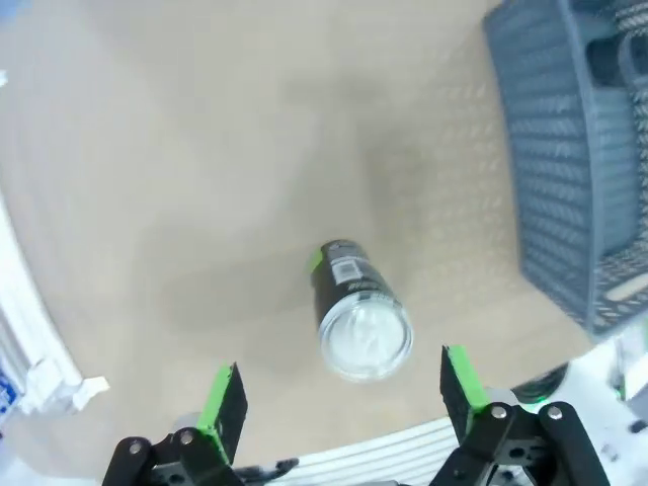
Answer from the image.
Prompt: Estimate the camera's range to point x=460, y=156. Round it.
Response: Depth: 31 cm.

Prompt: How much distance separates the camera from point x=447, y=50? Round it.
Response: Roughly 28 cm.

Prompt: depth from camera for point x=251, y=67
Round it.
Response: Somewhere near 27 cm.

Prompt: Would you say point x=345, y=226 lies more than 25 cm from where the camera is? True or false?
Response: True

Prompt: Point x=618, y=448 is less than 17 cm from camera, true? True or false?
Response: False

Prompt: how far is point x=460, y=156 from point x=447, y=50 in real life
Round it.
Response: About 10 cm, straight-line.

